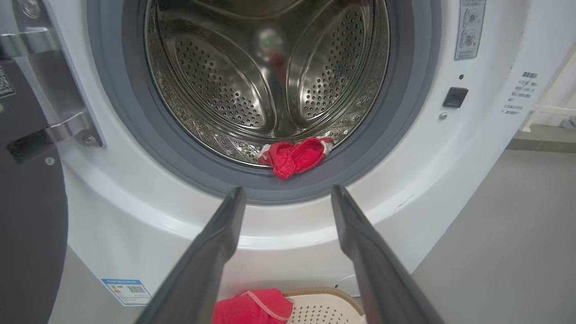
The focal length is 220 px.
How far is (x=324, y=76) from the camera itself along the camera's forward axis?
1.806 feet

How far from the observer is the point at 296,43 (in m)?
0.500

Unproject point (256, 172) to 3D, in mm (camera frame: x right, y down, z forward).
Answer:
(-49, -1, 334)

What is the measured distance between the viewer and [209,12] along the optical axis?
1.527 feet

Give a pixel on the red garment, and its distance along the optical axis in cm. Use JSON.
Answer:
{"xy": [294, 157], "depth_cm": 33.6}

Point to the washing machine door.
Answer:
[31, 225]

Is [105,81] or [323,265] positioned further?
[323,265]

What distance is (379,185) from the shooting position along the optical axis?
1.028 feet

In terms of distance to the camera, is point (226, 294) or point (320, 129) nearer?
point (226, 294)

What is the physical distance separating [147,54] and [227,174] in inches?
6.71

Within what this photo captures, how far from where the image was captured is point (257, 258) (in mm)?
360

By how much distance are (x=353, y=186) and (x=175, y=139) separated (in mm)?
246

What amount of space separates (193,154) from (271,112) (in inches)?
14.13

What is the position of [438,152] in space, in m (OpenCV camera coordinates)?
(0.197, -0.027, 0.285)

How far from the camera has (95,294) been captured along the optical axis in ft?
1.511

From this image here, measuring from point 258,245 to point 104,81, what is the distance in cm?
28.0

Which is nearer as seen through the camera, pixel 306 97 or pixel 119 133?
pixel 119 133

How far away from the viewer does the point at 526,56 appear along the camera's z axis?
0.666 feet

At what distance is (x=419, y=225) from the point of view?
1.138ft
